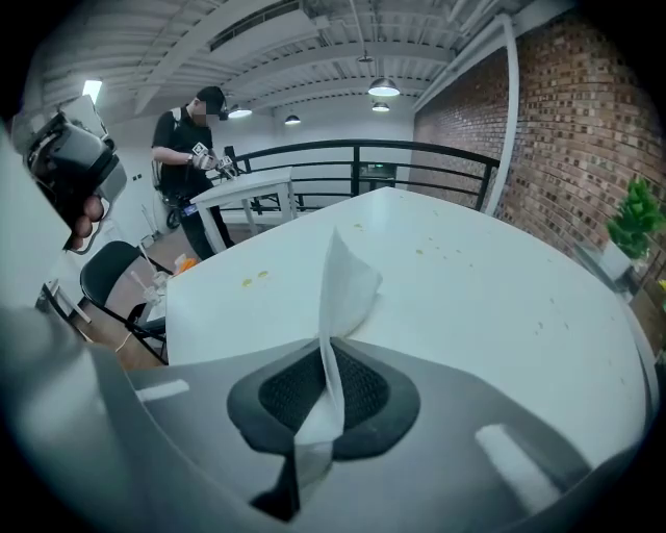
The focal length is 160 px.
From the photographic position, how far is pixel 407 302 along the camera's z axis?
0.134 meters

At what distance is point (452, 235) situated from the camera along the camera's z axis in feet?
0.727

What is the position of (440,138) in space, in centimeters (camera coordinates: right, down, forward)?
(234.1, -254.9, 240.8)

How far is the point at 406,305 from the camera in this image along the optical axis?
0.132 metres

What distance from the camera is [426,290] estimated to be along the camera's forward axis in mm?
142

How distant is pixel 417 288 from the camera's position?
14.5cm

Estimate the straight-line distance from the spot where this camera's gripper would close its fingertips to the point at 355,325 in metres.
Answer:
0.032

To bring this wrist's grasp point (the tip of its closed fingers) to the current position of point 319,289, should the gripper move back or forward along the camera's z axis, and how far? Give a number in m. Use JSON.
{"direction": "forward", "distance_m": 0.047}

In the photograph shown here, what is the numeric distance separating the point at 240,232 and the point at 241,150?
437.1cm

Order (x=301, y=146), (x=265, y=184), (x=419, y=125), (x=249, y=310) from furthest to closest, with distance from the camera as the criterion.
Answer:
(x=419, y=125) → (x=301, y=146) → (x=265, y=184) → (x=249, y=310)

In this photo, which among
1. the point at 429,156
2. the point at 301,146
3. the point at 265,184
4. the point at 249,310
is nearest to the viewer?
the point at 249,310

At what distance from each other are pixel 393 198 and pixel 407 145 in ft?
4.503

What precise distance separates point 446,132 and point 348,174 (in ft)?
11.717

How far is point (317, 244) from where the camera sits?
0.221 metres

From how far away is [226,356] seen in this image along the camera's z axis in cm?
10.1

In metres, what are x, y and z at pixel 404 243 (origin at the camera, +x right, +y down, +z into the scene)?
(0.106, -0.024, 0.211)

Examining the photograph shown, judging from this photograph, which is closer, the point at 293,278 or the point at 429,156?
the point at 293,278

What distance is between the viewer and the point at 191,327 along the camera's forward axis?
0.394ft

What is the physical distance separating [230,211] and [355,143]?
2368mm

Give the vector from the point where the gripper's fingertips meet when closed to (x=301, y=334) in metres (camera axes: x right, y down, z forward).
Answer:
(-0.015, 0.006, 0.011)

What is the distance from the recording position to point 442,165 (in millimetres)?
2499

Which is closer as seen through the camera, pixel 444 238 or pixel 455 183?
pixel 444 238

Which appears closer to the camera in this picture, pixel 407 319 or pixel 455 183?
pixel 407 319

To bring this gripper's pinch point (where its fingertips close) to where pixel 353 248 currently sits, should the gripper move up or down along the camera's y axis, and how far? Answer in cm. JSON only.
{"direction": "up", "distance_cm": 6.9}

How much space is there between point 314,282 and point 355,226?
139 mm

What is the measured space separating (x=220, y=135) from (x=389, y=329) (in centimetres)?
638.5

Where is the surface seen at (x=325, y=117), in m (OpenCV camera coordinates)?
(-0.151, -5.033, 4.416)
